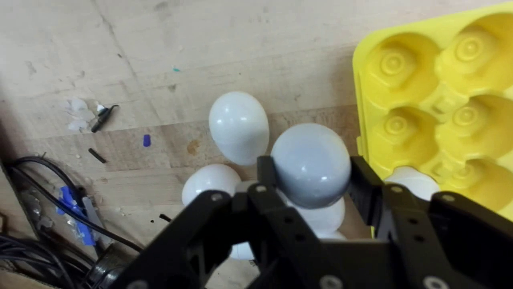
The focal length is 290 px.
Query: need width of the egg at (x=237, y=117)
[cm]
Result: 4.4
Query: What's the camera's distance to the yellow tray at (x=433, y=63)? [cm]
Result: 18.8
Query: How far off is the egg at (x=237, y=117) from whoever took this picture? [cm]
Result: 21.4
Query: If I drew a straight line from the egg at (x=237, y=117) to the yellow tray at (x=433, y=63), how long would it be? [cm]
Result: 13.4
